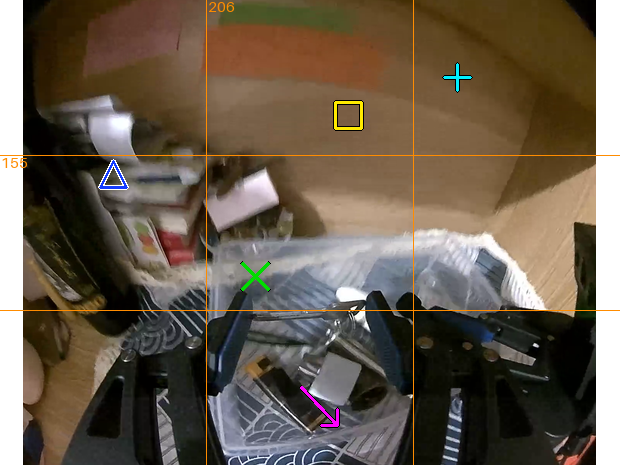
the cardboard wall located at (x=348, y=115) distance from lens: 0.251 m.
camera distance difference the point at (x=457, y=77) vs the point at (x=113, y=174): 0.070 m.
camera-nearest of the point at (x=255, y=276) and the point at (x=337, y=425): The point at (x=337, y=425).
